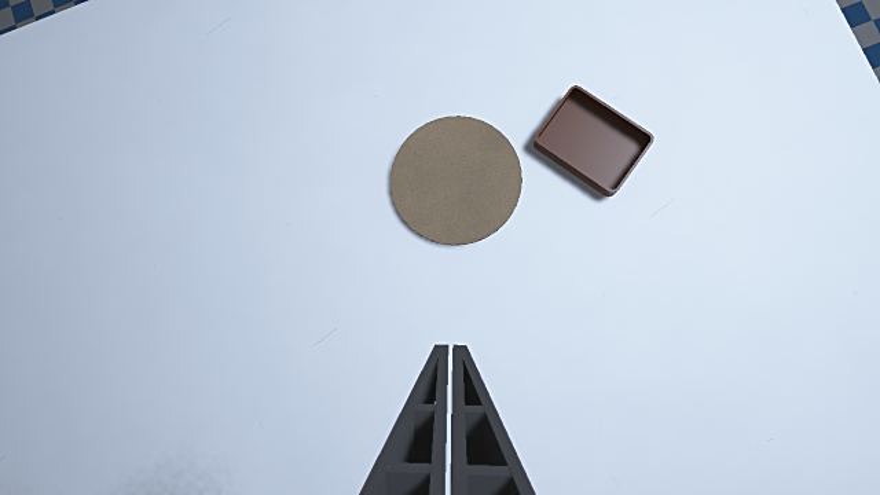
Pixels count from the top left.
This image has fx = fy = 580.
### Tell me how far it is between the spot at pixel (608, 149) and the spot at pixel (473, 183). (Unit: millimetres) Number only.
92

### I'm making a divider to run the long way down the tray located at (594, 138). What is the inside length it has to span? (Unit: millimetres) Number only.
60

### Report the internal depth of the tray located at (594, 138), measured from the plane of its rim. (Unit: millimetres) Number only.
11

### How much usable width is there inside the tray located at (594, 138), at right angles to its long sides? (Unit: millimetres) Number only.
44

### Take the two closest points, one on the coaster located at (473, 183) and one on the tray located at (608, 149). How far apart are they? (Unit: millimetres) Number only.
13

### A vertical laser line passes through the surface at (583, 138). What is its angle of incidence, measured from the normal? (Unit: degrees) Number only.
0

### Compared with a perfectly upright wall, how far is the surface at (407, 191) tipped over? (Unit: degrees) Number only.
90

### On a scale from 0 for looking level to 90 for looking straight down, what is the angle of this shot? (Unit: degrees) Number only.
81

